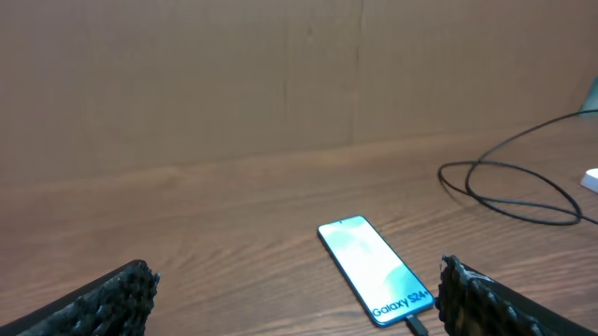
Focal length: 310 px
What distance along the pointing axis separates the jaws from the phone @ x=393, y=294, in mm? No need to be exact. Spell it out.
one hundred sixty-eight millimetres
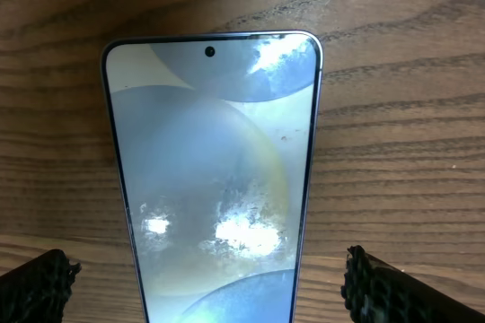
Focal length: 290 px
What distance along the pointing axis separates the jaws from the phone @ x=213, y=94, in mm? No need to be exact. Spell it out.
thirty-one millimetres
